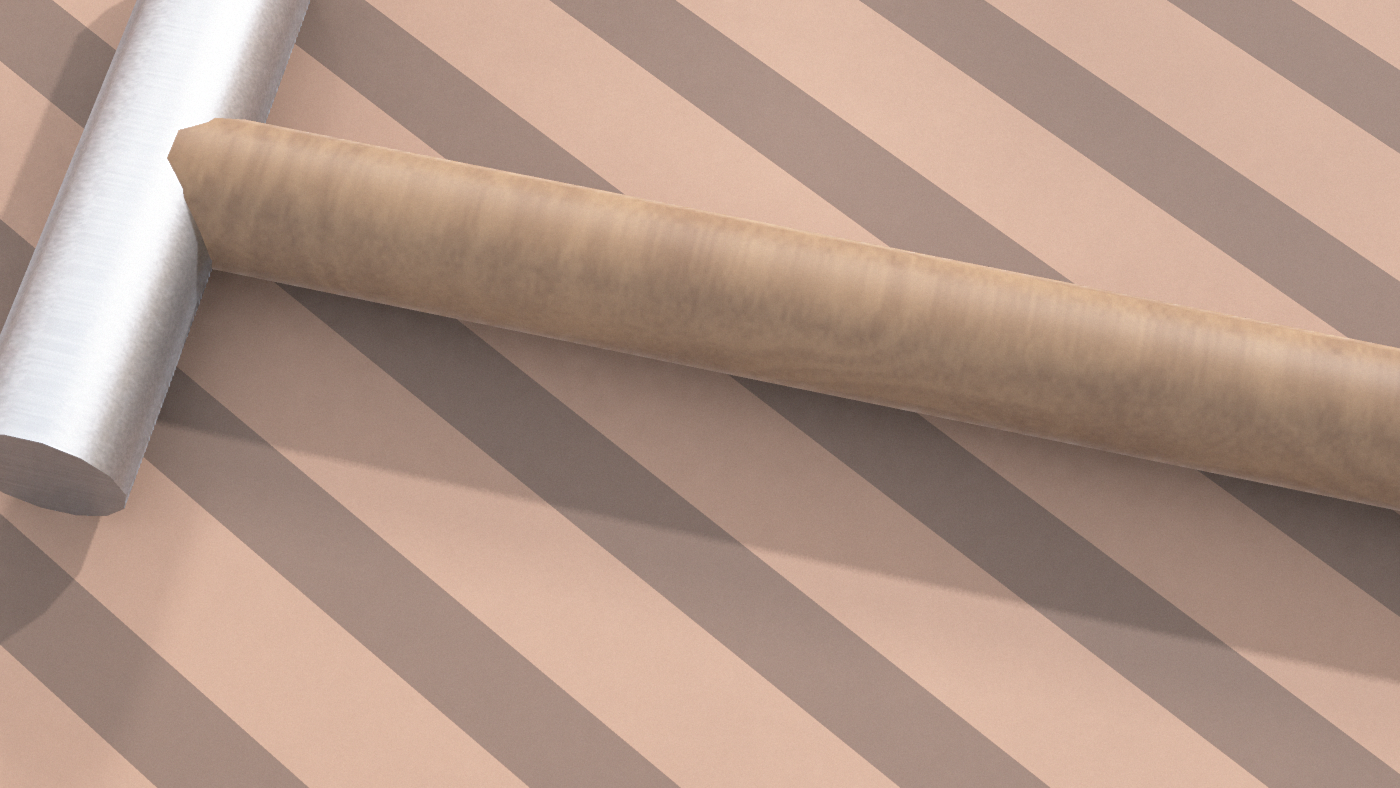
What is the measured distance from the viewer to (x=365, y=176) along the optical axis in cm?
37.5

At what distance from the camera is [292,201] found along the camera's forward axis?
374 millimetres

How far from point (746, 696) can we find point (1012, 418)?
2.35 inches

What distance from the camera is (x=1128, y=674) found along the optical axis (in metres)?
0.366

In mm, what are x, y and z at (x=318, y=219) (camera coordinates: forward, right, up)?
(374, -60, 27)

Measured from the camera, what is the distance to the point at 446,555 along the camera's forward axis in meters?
0.373

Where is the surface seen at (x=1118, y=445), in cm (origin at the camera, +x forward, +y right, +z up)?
(37.0, 6.5, -0.8)

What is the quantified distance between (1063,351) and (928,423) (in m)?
0.031

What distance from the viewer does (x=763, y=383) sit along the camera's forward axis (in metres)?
0.388

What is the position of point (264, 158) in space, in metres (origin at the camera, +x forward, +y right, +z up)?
(0.376, -0.069, 0.037)

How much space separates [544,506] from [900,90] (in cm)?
10.0

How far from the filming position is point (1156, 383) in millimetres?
363

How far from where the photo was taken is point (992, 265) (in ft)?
1.310

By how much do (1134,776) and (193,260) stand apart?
0.547 feet

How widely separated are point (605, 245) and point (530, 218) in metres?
0.013

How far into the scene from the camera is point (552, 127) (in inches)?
16.16

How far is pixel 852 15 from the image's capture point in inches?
16.63

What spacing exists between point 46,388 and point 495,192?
7.5 cm
